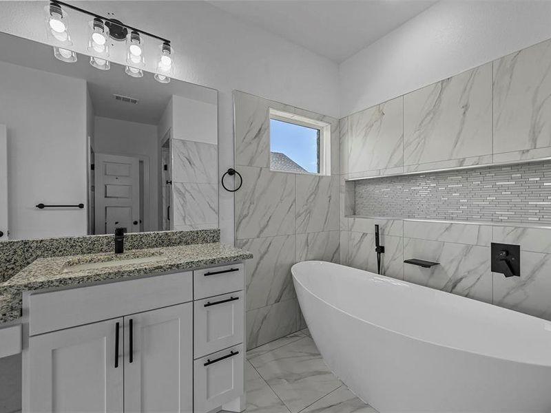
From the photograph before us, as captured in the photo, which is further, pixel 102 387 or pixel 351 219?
pixel 351 219

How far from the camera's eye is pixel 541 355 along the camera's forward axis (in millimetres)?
1258

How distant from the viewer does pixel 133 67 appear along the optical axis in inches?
72.2

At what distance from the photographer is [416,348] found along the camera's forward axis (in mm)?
1216

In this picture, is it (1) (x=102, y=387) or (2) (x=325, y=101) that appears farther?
(2) (x=325, y=101)

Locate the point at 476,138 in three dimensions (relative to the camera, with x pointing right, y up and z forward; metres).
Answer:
(1.44, 0.49, 1.80)

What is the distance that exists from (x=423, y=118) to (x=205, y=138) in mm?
1796

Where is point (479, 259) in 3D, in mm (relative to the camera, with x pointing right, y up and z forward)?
(1441, -376, 1783)

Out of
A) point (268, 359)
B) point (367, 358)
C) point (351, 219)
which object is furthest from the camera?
point (351, 219)

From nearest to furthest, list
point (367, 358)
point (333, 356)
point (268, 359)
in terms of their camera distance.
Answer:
point (367, 358)
point (333, 356)
point (268, 359)

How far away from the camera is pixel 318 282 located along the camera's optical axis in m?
2.44

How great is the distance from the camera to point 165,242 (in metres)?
1.95

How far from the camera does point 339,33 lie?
245 centimetres

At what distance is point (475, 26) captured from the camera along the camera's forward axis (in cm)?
183

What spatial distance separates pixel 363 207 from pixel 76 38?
8.84 feet

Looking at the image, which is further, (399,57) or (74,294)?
(399,57)

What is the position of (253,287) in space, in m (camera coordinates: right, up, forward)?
(-0.19, -0.72, 2.35)

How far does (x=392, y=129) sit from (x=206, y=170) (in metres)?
1.69

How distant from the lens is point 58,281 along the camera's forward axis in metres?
1.14

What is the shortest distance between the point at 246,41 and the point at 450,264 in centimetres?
250

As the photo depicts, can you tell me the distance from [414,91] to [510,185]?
1042mm

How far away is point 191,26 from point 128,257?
5.81 ft

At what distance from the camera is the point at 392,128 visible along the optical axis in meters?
2.37
